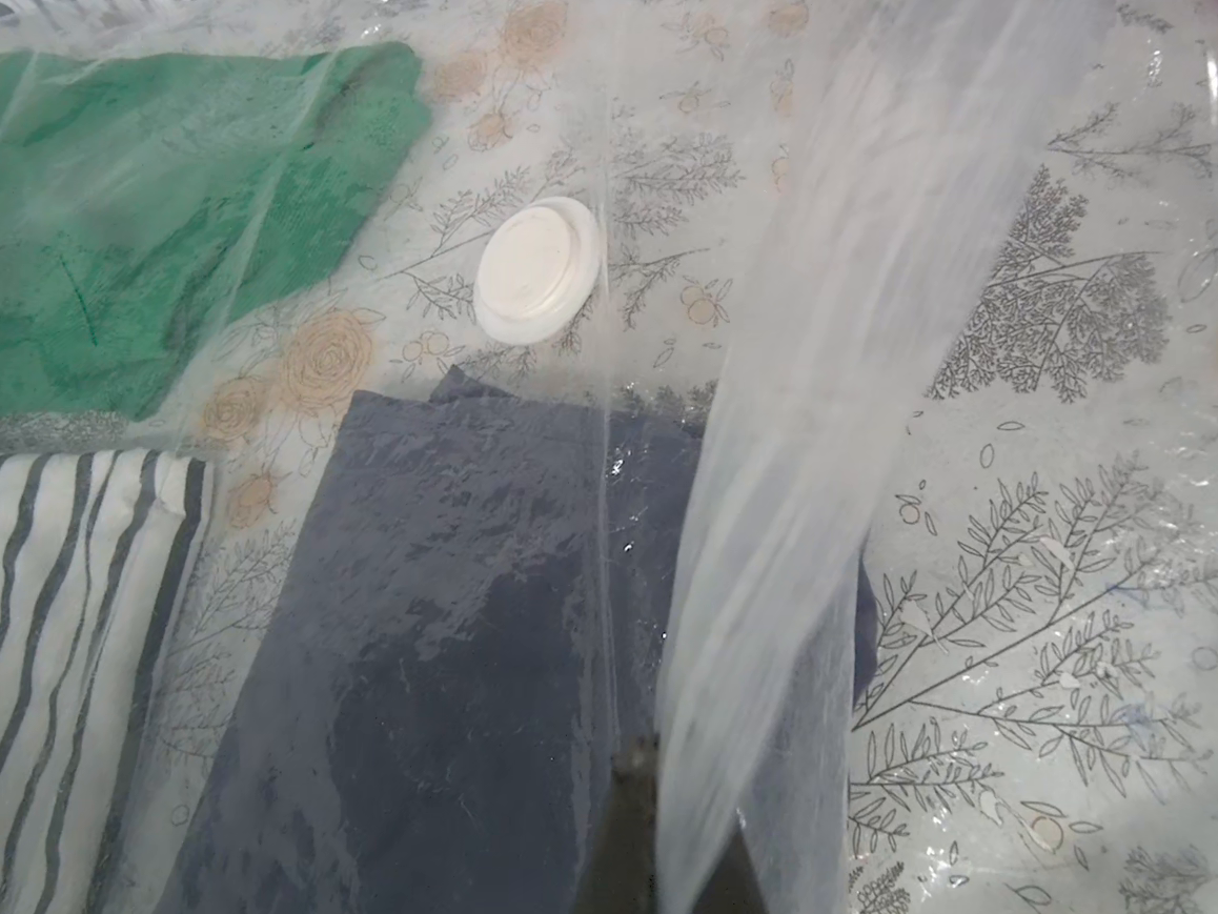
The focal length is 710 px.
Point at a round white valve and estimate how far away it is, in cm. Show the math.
Position in the image: (538, 270)
Opposite edges: (501, 343), (573, 198)
Span in pixels = √((573 − 501)² + (343 − 198)²) = 162 px
Physical span ≈ 6.5 cm
Depth = focal length × physical span / span in pixels = 710 × 6.5 / 162 = 28.5 cm
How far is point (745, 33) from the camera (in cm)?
31.3
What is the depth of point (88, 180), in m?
0.313
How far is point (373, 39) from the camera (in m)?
0.360
